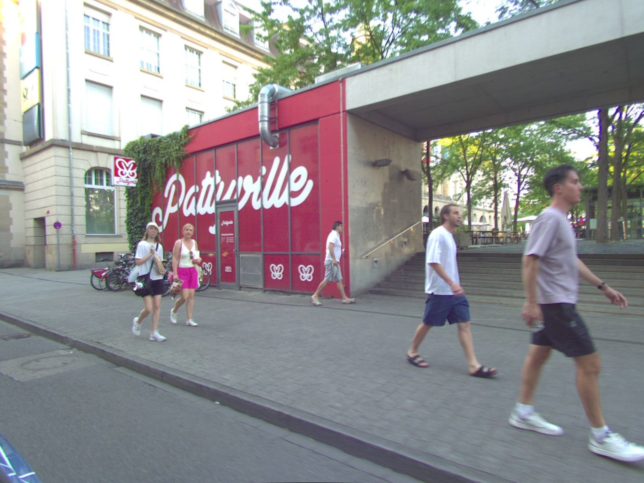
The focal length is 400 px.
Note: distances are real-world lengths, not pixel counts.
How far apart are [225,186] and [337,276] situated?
5.18 meters

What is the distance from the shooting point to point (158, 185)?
14.1 meters

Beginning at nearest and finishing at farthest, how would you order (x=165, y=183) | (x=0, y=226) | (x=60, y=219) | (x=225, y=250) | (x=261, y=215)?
(x=261, y=215) < (x=225, y=250) < (x=165, y=183) < (x=60, y=219) < (x=0, y=226)

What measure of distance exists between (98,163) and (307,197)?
19808mm

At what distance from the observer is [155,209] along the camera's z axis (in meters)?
14.4

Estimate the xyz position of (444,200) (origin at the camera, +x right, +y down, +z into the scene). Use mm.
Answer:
(1298, -422, 4296)

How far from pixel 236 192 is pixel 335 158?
143 inches

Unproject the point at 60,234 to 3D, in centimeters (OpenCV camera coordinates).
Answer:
(-1487, -40, 2250)

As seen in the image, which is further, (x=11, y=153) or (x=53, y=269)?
(x=11, y=153)

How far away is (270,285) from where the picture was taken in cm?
1077

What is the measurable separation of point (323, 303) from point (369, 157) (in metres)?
3.76

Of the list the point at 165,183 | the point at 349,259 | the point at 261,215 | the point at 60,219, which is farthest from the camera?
the point at 60,219

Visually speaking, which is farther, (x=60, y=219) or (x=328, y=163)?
(x=60, y=219)

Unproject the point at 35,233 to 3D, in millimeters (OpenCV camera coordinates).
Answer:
(-18011, -505, 24877)

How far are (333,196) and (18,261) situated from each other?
25.6 metres

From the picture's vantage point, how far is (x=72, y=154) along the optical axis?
75.8 feet

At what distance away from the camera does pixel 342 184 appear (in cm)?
919

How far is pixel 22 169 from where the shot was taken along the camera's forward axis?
84.6 feet

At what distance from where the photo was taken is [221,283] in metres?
12.1

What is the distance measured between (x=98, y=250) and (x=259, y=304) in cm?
1942

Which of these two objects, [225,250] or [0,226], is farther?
[0,226]

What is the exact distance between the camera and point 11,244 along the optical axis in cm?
2523

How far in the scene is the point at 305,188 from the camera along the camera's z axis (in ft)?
32.8
